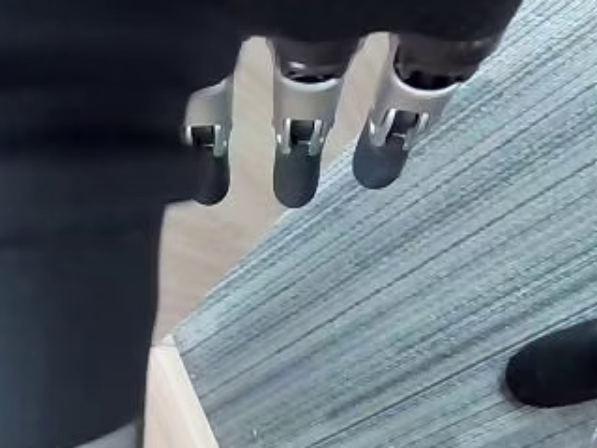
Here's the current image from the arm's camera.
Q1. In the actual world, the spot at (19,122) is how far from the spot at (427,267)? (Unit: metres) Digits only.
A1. 0.599

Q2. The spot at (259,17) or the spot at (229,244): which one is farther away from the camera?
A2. spot at (229,244)

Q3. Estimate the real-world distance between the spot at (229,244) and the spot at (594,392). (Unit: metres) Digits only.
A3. 0.374

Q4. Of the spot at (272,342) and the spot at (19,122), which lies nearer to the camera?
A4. spot at (19,122)

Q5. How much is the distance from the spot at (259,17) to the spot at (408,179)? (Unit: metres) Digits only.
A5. 0.589

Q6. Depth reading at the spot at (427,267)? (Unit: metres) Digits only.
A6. 0.623

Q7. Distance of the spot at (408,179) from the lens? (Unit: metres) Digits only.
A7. 0.652

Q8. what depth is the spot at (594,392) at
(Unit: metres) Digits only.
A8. 0.529

